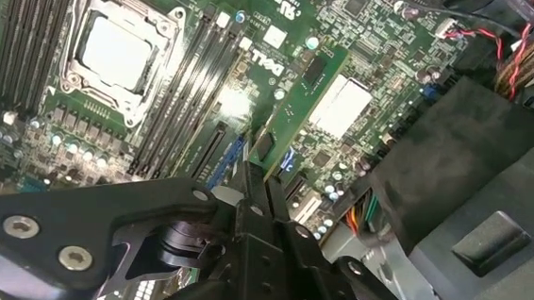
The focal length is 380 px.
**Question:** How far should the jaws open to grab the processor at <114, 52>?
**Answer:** 4.5 centimeters

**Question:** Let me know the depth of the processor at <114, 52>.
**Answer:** 27.4 centimeters

